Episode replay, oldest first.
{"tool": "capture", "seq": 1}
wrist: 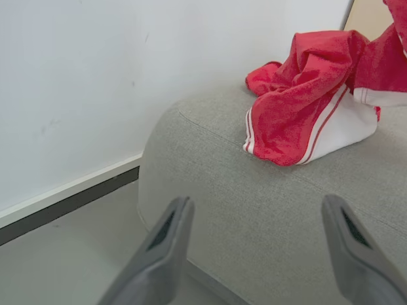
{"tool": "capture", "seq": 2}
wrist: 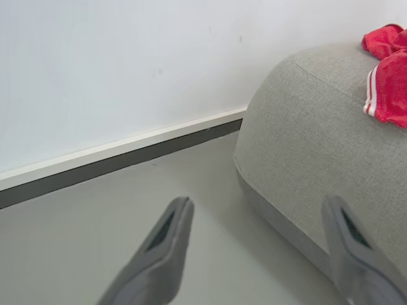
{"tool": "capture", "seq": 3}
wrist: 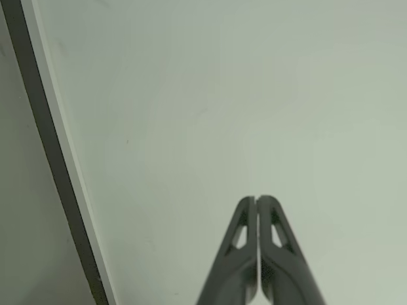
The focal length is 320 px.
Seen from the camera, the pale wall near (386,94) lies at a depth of 600 millimetres.
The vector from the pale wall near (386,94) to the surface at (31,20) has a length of 697 millimetres.
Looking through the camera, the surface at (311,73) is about 612 millimetres away.
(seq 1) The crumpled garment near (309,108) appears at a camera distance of 380 millimetres.
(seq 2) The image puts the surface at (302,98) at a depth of 448 millimetres.
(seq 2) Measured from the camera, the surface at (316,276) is 547 millimetres away.
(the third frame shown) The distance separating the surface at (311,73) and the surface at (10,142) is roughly 613 millimetres.
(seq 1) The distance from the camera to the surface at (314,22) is 1266 millimetres.
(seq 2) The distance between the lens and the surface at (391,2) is 1020 millimetres.
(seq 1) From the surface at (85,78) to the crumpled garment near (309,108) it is 420 millimetres.
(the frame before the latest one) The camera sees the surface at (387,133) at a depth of 374 millimetres.
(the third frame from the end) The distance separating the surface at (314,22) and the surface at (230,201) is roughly 1108 millimetres.
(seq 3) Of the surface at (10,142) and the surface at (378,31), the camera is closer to the surface at (378,31).
